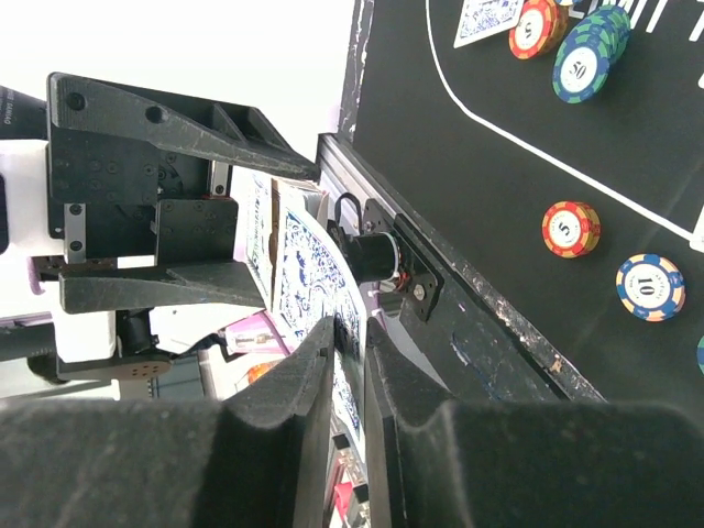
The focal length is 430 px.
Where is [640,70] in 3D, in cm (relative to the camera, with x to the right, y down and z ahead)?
(17.9, -12.2, 26.4)

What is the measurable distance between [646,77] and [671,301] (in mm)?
138

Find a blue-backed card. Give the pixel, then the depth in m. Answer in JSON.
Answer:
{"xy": [303, 264], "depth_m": 0.160}

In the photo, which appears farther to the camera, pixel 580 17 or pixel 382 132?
pixel 382 132

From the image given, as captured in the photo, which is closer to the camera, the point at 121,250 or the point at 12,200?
the point at 12,200

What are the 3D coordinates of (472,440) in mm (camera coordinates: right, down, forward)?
(9, 13, 32)

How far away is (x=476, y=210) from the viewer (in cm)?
42.1

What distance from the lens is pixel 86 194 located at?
0.708ft

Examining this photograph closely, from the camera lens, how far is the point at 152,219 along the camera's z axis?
0.254 meters

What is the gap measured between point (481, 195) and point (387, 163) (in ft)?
0.625

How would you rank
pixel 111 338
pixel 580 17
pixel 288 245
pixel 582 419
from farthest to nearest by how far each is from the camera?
pixel 111 338, pixel 580 17, pixel 288 245, pixel 582 419

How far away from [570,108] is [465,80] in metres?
0.128

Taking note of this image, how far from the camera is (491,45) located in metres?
0.376

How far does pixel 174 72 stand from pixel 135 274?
1.646ft

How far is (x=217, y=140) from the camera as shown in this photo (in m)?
0.203

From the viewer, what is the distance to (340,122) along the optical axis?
0.699 meters

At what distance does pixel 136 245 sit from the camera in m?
0.254

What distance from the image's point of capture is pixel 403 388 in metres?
0.084
